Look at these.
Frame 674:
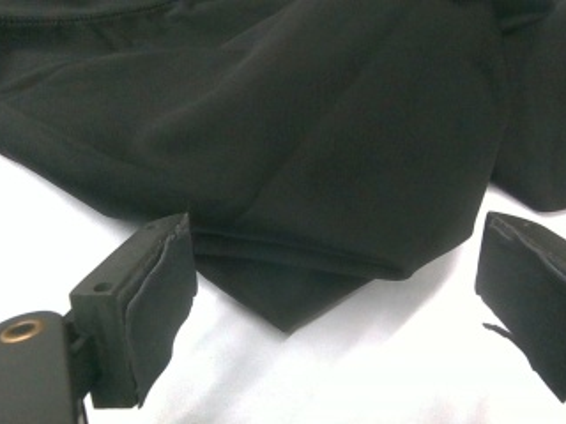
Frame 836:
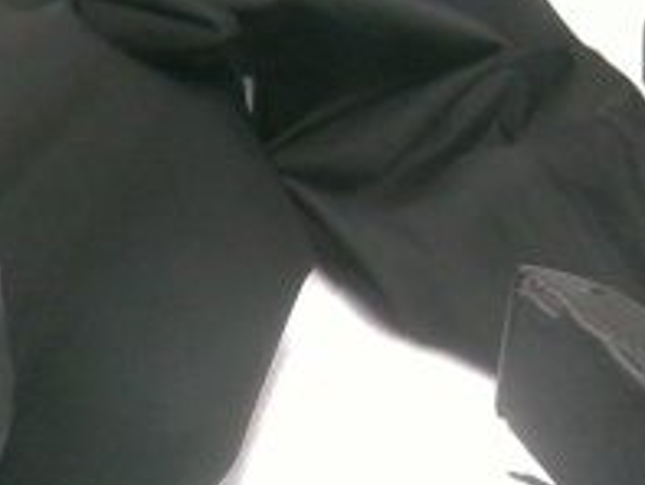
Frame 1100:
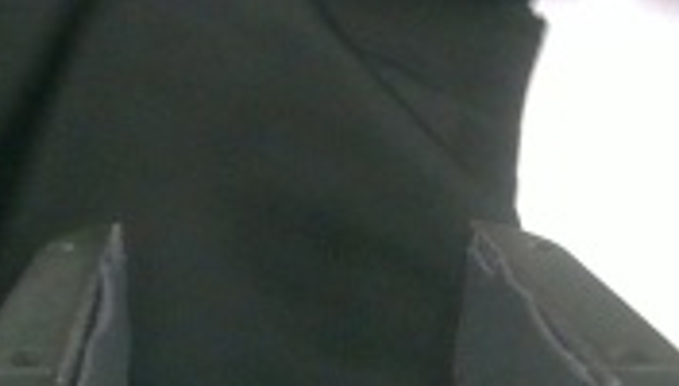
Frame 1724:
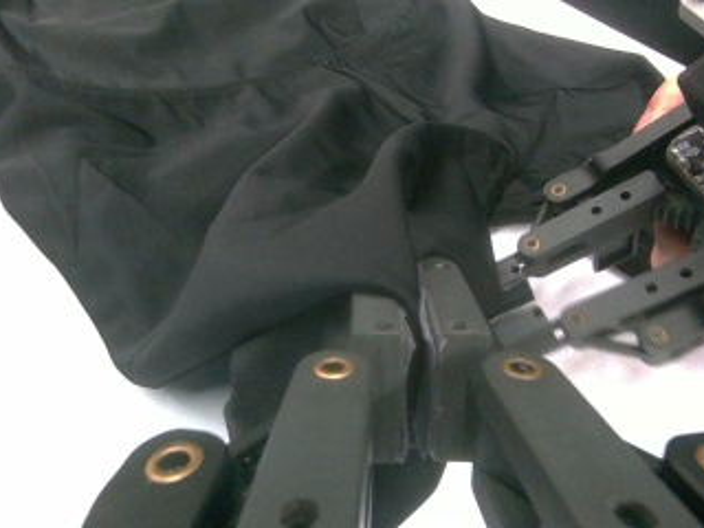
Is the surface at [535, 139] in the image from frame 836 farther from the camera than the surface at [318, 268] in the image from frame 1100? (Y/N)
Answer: Y
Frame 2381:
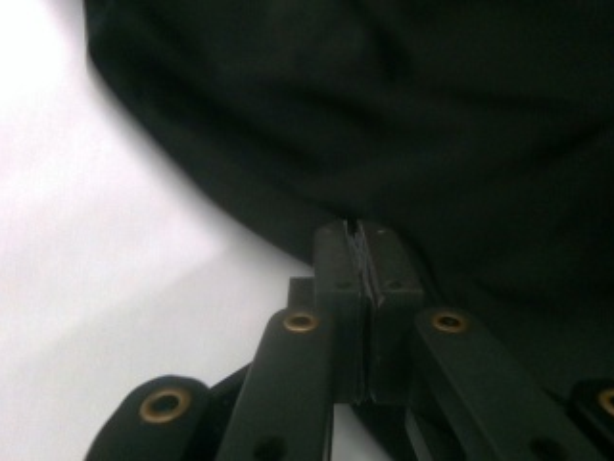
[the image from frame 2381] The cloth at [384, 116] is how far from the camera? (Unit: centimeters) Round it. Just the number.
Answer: 12
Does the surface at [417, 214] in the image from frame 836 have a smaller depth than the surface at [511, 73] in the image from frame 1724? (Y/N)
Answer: Y
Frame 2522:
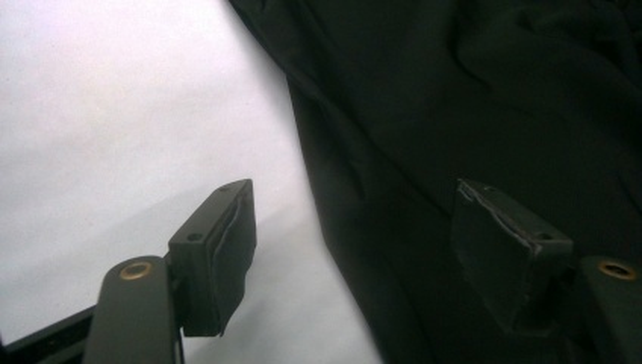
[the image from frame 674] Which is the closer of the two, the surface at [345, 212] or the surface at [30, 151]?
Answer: surface at [345, 212]
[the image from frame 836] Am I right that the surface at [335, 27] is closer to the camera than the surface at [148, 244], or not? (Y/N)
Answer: N
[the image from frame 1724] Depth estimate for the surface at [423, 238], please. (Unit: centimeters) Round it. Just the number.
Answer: 15
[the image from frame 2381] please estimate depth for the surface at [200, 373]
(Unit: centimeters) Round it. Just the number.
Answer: 10
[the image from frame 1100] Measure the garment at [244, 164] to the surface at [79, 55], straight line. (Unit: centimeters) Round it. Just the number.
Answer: 3
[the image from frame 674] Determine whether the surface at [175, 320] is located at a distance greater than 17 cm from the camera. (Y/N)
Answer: N
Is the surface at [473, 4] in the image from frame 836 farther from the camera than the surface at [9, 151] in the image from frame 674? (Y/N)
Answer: Y
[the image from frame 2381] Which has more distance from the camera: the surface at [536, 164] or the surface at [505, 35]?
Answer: surface at [505, 35]
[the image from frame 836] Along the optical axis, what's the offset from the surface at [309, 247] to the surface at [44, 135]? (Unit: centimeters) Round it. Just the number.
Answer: -5
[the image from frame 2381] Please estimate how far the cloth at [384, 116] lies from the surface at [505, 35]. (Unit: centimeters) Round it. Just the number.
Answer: 8
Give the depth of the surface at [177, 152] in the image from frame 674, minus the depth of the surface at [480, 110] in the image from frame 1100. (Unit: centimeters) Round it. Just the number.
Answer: -4
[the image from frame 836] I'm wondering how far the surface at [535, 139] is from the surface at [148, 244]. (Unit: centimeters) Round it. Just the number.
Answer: 13
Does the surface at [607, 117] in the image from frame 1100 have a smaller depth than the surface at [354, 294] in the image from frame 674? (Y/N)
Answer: N
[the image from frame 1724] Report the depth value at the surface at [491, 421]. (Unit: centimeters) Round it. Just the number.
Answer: 7
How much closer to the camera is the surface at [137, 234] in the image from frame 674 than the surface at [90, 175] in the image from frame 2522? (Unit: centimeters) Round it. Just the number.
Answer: 3
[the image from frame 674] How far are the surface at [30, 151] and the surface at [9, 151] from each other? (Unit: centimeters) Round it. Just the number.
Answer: 1
